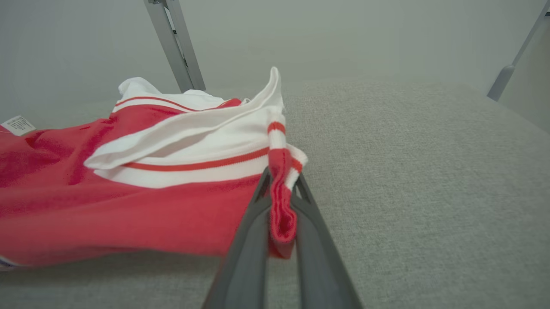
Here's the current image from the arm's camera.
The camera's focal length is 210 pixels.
Input: Hey, which is nearer the camera, the surface at (387, 198) or the surface at (273, 22)?
Output: The surface at (387, 198).
Input: Looking from the camera, how much further away is the surface at (127, 12) than the surface at (353, 266)?
Output: 36.2 centimetres.
Input: Which one is closer to the lens, the surface at (232, 34) or the surface at (352, 73), in this image?
Output: The surface at (232, 34).
Input: Give the 3D distance separating the surface at (314, 49) and the surface at (127, 12).
Output: 46.5 centimetres.
Input: What is the distance between the camera and the surface at (314, 49)?
Output: 57.0 centimetres.
Input: If you stretched a string from the surface at (273, 22) straight to the surface at (353, 266), how long would it be?
Output: 56.2 centimetres.
Input: I'm wondering how far the surface at (387, 198) is from the surface at (232, 34).
Output: 54.3 centimetres.
